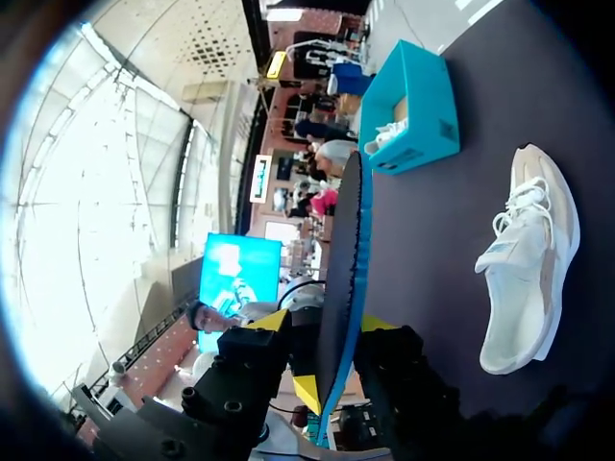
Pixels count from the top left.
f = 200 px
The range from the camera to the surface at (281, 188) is 637.2 cm.
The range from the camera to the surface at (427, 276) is 44.2 cm.
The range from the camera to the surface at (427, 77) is 30.5 cm.
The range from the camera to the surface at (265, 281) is 147.0 cm.
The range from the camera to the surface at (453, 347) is 29.7 cm.
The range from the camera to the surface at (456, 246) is 34.8 cm.
